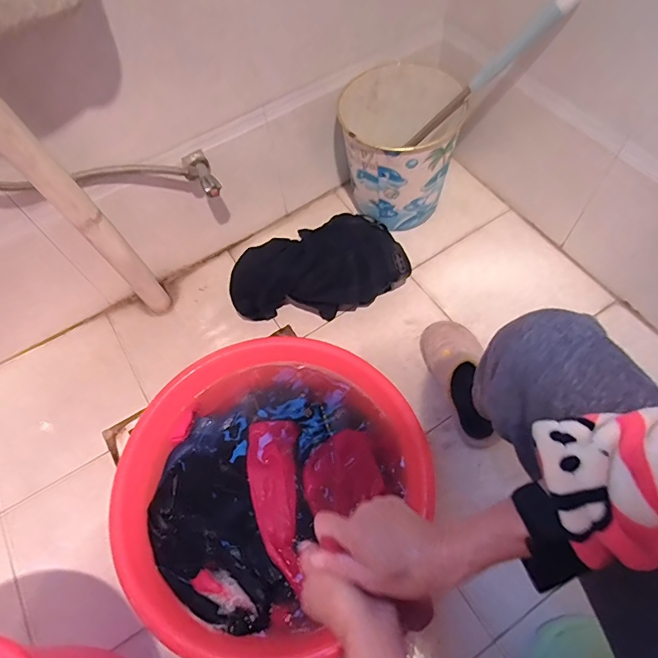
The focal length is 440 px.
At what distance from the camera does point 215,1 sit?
67.1 centimetres

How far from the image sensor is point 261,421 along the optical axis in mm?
756

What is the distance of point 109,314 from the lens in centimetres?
99.4

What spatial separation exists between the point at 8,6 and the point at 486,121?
861mm

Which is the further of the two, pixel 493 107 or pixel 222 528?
pixel 493 107

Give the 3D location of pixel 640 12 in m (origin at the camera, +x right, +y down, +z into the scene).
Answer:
(0.474, -0.481, 0.675)

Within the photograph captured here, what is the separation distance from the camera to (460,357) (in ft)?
2.625

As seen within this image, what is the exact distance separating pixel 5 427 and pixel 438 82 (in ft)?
3.690

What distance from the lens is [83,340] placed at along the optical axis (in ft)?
3.204

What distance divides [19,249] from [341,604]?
0.795 meters

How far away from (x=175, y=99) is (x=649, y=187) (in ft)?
2.668

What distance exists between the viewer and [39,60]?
1.939 ft

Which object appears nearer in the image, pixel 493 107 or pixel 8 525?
pixel 8 525

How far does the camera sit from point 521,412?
42.9 centimetres

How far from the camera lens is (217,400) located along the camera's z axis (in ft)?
2.538

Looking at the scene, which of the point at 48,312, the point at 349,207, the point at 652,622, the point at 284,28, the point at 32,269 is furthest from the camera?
the point at 349,207

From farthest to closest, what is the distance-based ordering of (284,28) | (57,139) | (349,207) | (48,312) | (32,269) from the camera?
(349,207) → (48,312) → (32,269) → (284,28) → (57,139)

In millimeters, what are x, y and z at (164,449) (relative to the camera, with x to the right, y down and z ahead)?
(-269, 198, 729)

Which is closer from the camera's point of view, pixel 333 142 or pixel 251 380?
pixel 251 380

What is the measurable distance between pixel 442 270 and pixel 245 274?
439mm

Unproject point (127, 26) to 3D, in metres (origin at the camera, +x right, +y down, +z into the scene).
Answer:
(-0.284, -0.428, 0.629)

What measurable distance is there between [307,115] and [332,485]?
0.720 meters

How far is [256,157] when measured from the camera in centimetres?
93.5
